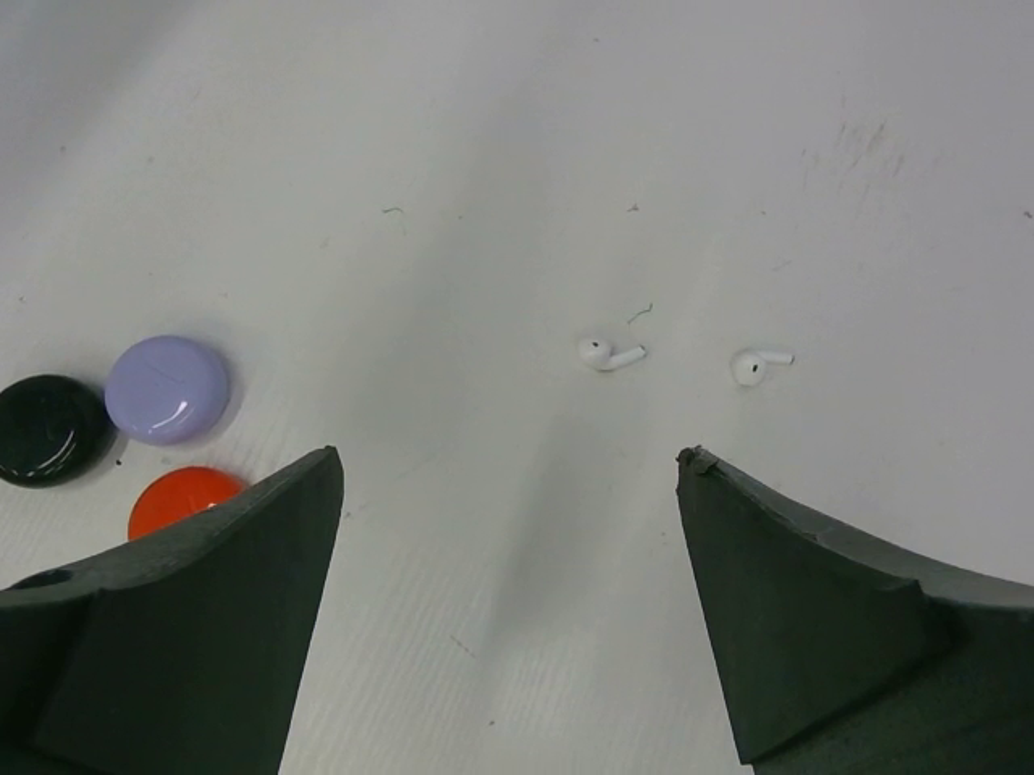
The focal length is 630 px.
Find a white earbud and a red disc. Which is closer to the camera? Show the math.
White earbud: at (598, 356), depth ≈ 29.9 cm
Red disc: at (188, 491), depth ≈ 26.0 cm
Compare the depths: 26.0 < 29.9
Closer to the camera: red disc
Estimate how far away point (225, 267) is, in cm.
30.4
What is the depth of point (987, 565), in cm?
29.9
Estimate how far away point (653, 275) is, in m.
0.322
